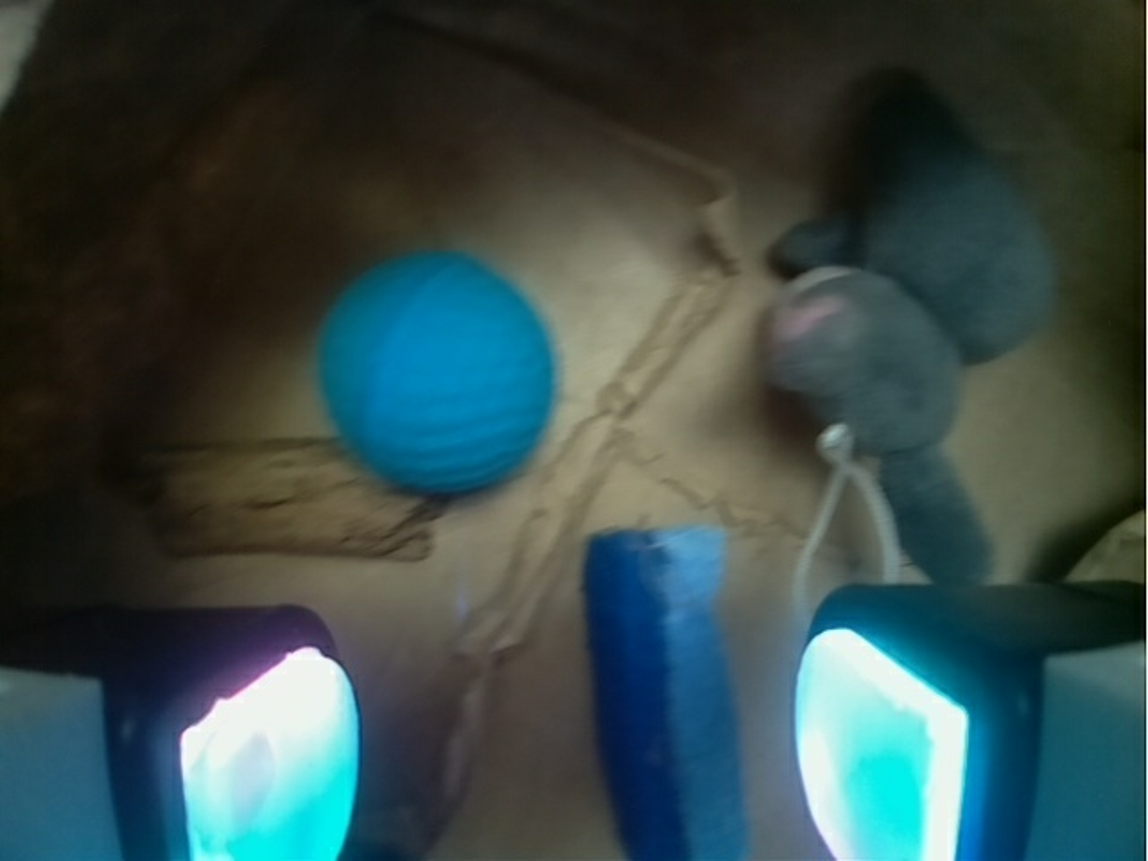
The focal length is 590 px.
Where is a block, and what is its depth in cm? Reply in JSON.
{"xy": [666, 691], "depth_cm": 11.2}
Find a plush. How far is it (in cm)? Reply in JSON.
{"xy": [908, 341], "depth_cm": 11.4}
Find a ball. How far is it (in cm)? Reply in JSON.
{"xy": [438, 372], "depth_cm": 10.9}
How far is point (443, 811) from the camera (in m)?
0.128
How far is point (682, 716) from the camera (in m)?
0.111
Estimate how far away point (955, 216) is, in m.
0.114
